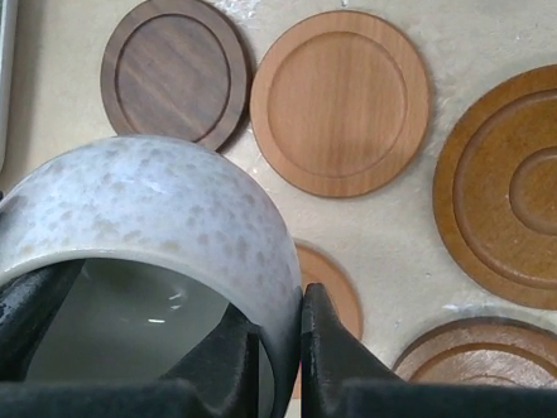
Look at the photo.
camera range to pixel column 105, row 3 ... 11.2 in
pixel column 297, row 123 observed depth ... 10.0 in
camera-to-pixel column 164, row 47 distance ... 10.7 in
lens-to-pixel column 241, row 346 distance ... 3.7 in
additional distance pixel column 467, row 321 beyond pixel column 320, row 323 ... 5.3 in
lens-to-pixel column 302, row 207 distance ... 10.4 in
